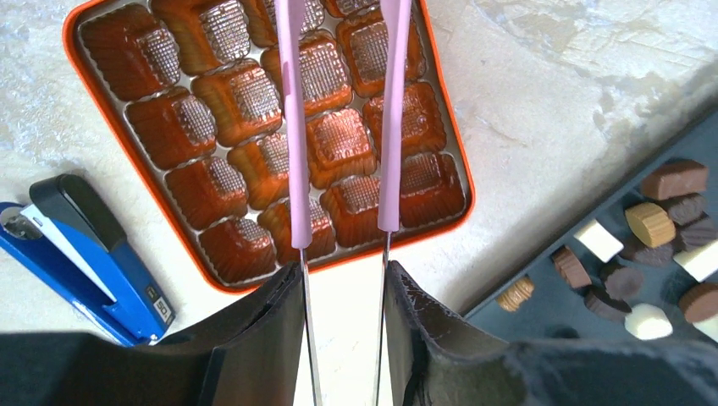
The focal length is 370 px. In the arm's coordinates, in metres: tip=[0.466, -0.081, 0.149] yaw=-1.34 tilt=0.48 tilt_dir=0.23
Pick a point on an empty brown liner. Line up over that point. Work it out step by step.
Empty brown liner: pixel (339, 152)
Going straight down, the gripper lands at: (352, 192)
Offset right in the picture ≈ -0.008 m
Offset up in the picture ≈ 0.026 m
Picture right, in the arm's axes = (cos(yaw), sin(yaw)) = (cos(-1.34), sin(-1.34)) = (0.229, -0.973)
Picture up, in the arm's axes = (-sin(yaw), cos(yaw)) = (0.973, 0.229)
Move = offset right × picture right + offset up × picture up = -0.008 × (0.229, -0.973) + 0.026 × (0.973, 0.229) = (0.023, 0.014) m
Target = tip + move = (0.466, -0.081) + (0.023, 0.014) = (0.489, -0.067) m
Distance to move = √(0.023² + 0.014²) = 0.027 m
Lined up before the move (within 0.02 m)? 0.027 ≥ 0.02, so no
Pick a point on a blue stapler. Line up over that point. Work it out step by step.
Blue stapler: pixel (85, 245)
Going straight down, the gripper lands at: (352, 192)
Offset right in the picture ≈ -0.198 m
Offset up in the picture ≈ -0.045 m
Picture right, in the arm's axes = (cos(yaw), sin(yaw)) = (cos(-1.34), sin(-1.34)) = (0.229, -0.973)
Picture up, in the arm's axes = (-sin(yaw), cos(yaw)) = (0.973, 0.229)
Move = offset right × picture right + offset up × picture up = -0.198 × (0.229, -0.973) + (-0.045) × (0.973, 0.229) = (-0.089, 0.182) m
Target = tip + move = (0.466, -0.081) + (-0.089, 0.182) = (0.377, 0.101) m
Distance to move = √((-0.089)² + 0.182²) = 0.203 m
Lined up before the move (within 0.02 m)? 0.203 ≥ 0.02, so no
